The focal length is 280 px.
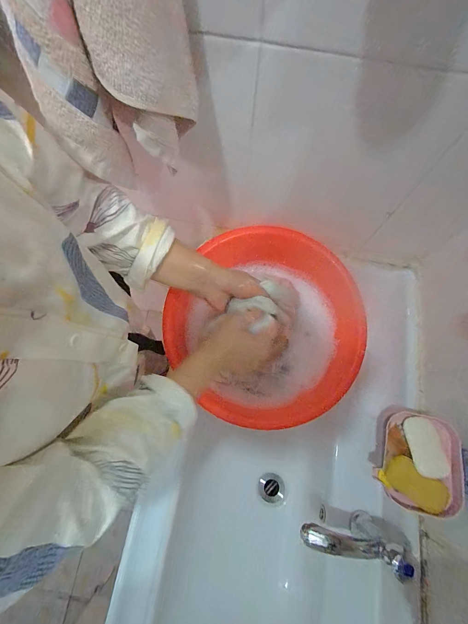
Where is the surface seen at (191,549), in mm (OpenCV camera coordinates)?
(-91, 508, 606)

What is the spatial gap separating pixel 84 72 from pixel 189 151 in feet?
0.667

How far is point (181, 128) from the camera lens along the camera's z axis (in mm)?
322

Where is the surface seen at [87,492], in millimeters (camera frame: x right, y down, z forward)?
(-135, 165, 260)

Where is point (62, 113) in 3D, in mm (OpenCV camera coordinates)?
(-163, -189, 269)

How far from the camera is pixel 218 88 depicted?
1.133 feet

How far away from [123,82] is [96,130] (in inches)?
2.49

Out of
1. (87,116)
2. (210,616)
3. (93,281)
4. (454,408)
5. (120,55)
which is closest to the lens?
(120,55)

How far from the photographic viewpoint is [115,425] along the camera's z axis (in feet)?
1.022

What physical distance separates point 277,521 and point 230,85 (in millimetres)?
793

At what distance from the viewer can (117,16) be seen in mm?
208

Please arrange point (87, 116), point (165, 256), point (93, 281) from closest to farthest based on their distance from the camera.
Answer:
point (87, 116) < point (93, 281) < point (165, 256)

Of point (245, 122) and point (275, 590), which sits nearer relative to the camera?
point (245, 122)

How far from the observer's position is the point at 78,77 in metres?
0.244

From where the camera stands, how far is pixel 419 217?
1.609 feet

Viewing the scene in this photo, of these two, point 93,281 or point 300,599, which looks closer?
point 93,281

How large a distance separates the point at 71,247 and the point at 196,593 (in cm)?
67.4

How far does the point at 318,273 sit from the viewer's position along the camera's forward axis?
0.566 meters

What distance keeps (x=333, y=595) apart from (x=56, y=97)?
32.90 inches

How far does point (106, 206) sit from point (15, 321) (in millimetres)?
174

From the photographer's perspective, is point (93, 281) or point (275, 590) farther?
point (275, 590)

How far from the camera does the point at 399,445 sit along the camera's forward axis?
42.1 cm

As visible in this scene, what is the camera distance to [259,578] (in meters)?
0.570
